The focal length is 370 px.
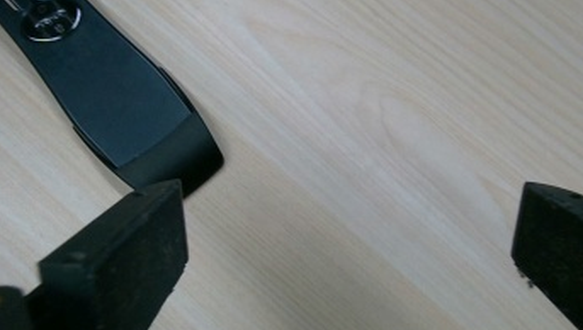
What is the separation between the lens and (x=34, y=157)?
0.18 meters

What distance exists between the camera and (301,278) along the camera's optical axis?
17.4cm

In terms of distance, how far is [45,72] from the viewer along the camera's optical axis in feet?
0.60

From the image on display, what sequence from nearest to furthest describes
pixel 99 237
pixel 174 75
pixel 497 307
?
pixel 99 237, pixel 497 307, pixel 174 75

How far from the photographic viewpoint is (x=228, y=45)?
0.21 meters

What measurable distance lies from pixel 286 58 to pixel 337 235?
0.329 ft

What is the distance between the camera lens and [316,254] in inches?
6.96

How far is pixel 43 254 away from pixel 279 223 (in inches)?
4.22

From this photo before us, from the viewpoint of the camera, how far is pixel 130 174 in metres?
0.17

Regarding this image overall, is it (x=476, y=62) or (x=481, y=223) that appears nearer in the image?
(x=481, y=223)

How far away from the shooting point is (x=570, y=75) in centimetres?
21.2

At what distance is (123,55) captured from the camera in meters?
0.19

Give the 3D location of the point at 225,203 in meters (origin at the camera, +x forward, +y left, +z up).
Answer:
(0.182, 0.032, -0.019)

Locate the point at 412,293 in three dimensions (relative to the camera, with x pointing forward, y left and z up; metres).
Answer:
(0.173, -0.059, -0.062)

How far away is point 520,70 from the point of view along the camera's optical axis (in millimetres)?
211

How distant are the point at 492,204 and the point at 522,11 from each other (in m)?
0.13

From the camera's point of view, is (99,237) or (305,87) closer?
(99,237)

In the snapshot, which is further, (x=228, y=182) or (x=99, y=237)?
(x=228, y=182)

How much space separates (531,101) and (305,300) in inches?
6.71

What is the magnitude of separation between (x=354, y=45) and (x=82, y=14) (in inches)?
5.58

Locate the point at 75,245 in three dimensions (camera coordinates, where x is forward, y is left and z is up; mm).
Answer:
(65, 37, -14)

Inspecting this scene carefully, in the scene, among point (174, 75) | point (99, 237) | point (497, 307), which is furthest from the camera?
point (174, 75)

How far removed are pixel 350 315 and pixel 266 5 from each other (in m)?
0.17
